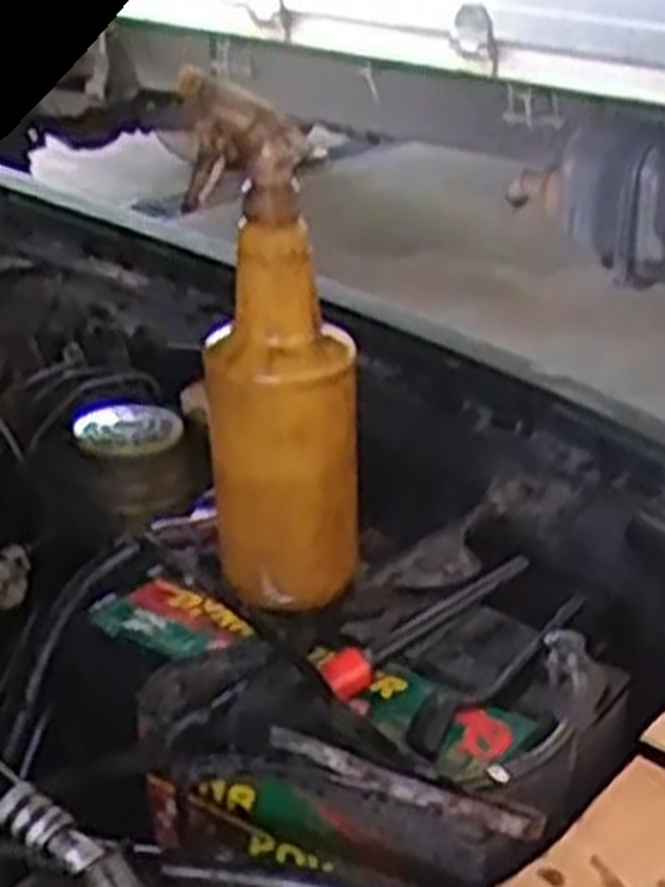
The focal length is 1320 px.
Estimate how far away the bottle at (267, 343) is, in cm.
77.6
